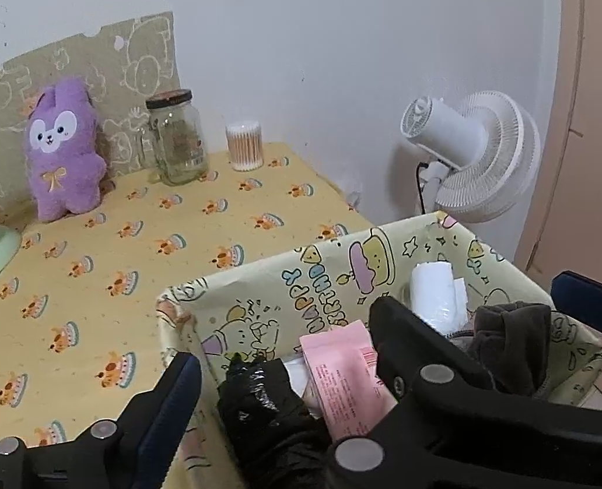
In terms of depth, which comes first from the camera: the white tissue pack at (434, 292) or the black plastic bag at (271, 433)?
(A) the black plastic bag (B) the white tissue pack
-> A
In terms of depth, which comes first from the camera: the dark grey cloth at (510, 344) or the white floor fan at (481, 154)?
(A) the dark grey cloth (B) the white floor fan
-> A
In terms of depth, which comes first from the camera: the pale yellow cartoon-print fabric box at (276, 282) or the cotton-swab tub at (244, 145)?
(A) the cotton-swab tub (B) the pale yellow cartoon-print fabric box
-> B
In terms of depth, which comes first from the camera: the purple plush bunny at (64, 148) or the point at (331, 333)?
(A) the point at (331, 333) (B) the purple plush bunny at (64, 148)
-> A
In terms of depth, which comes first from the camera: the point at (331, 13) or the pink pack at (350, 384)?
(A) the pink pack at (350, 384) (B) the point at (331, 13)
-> A
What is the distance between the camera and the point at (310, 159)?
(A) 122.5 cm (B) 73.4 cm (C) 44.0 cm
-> B
